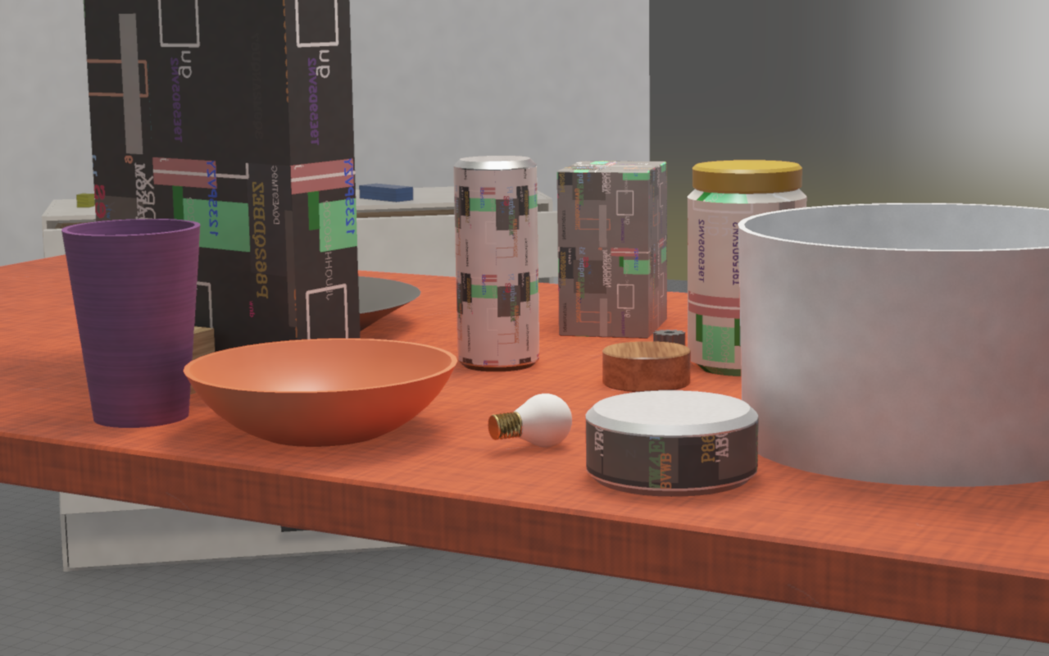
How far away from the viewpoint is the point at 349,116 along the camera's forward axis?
1113 mm

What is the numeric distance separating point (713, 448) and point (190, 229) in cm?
33.7

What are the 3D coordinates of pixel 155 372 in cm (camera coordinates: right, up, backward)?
(-20.7, -2.5, -103.0)

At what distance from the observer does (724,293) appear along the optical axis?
1.137m

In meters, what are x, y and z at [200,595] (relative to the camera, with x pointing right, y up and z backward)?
(-0.507, -0.418, -2.876)

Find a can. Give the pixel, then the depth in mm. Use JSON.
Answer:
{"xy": [497, 262], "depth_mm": 1158}

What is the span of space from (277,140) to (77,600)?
6.361ft

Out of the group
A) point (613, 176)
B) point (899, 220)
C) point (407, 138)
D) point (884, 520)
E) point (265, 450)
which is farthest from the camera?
point (407, 138)

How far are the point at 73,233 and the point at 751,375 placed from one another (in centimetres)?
38.1

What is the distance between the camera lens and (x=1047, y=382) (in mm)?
884

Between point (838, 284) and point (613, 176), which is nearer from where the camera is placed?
point (838, 284)

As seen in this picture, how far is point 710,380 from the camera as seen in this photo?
1.140 m

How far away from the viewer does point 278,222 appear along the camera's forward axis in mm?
1091

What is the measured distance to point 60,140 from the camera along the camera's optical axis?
13.550ft

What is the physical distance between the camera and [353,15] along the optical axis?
491.2cm

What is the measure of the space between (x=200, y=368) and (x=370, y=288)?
384 mm

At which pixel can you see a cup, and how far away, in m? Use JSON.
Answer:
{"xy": [135, 316], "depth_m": 1.018}

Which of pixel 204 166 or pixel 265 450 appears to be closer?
pixel 265 450

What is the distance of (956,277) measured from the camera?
867 mm
